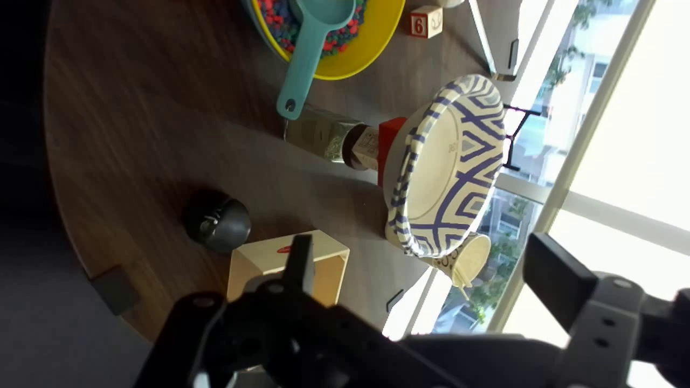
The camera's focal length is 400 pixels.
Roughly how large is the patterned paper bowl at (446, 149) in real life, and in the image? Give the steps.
True size ≈ 14.1 cm
Edge pixels: (411, 254), (474, 75)
Apparent size = √((474 - 411)² + (254 - 75)²) = 190 px
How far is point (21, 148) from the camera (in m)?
0.29
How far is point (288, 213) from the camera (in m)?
0.49
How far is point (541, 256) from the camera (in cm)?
14.8
